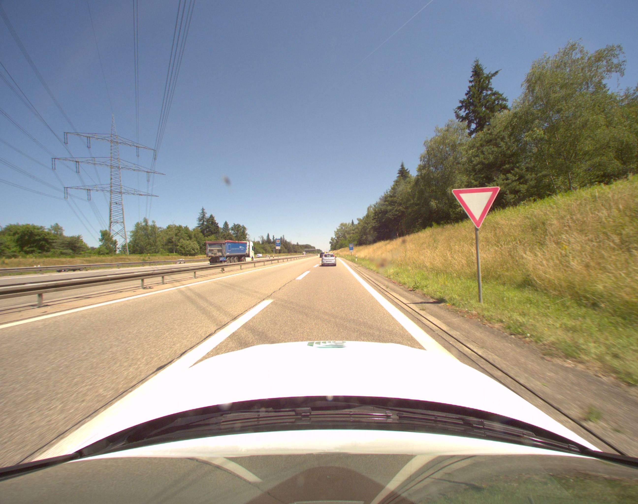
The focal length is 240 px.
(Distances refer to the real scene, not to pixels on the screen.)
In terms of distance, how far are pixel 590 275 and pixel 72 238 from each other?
3926 inches

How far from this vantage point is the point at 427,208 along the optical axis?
112 feet

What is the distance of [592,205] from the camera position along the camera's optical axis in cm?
866

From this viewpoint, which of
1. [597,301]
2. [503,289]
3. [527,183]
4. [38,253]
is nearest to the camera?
[597,301]

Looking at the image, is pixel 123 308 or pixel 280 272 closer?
pixel 123 308

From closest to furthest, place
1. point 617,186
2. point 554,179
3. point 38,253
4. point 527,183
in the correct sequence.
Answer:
point 617,186 < point 527,183 < point 554,179 < point 38,253

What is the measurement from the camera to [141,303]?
791 centimetres

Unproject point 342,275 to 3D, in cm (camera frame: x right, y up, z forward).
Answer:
(127, -162, 1589)

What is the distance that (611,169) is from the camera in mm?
18859

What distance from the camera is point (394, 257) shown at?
21.1 meters

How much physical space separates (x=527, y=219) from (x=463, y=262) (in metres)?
4.41

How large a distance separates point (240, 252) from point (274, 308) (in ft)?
102

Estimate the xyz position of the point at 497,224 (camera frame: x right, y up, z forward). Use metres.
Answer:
(9.87, 1.46, 13.54)

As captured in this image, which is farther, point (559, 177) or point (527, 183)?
point (559, 177)

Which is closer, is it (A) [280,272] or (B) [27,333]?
(B) [27,333]

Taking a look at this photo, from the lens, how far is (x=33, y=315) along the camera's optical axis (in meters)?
6.53

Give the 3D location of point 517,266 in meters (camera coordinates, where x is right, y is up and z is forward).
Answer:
(5.95, -0.50, 7.34)

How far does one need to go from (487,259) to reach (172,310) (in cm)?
1057

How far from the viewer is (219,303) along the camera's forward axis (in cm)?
780

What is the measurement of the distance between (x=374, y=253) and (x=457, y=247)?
1917 centimetres

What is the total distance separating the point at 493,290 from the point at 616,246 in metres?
2.99

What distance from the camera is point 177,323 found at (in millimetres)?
5440

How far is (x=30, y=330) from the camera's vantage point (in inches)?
206
